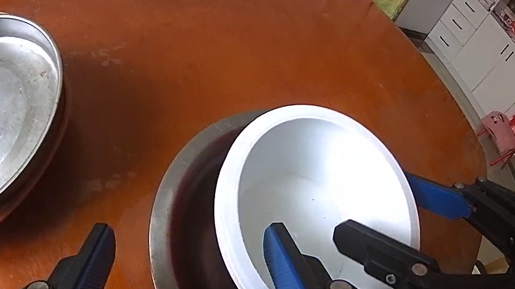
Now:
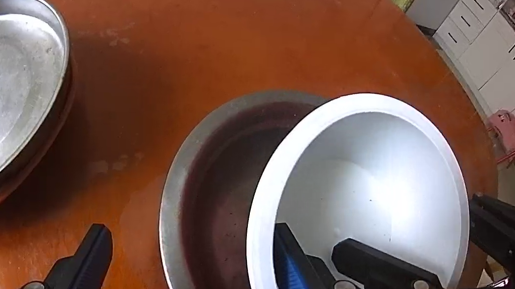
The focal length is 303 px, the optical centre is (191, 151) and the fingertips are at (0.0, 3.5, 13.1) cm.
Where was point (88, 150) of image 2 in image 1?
[82, 170]
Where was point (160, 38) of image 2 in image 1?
[150, 57]
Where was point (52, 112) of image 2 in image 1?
[48, 135]
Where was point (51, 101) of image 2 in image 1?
[47, 125]
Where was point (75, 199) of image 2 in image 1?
[71, 217]
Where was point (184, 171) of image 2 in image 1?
[171, 191]
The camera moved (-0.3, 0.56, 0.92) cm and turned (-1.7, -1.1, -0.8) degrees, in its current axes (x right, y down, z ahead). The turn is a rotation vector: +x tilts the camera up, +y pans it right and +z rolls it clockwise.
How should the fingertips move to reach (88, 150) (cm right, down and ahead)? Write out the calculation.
In image 1: (82, 170)
Lens distortion: small
With the camera's turn undone = (82, 170) rotated by (1.7, 1.1, 0.8) degrees = (88, 159)
Disparity in y = 159 - 150 = 9 px, too small to triangulate
Estimated depth ≈ 16.5 cm
Right of the camera ≈ -5.9 cm
Down from the camera ≈ 0.0 cm
Offset = (right, down, depth) - fingertips = (-5.9, 0.0, 16.5) - (0.0, 3.5, 13.1) = (-5.9, -3.5, 3.4) cm
Between the fingers? no
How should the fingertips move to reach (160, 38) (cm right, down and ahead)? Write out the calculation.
In image 1: (150, 57)
Lens distortion: small
With the camera's turn undone = (150, 57) rotated by (1.7, 1.1, 0.8) degrees = (157, 47)
Disparity in y = 47 - 38 = 9 px, too small to triangulate
Estimated depth ≈ 22.2 cm
Right of the camera ≈ -2.4 cm
Down from the camera ≈ -8.8 cm
Offset = (right, down, depth) - fingertips = (-2.4, -8.8, 22.2) - (0.0, 3.5, 13.1) = (-2.4, -12.3, 9.1) cm
Between the fingers? no
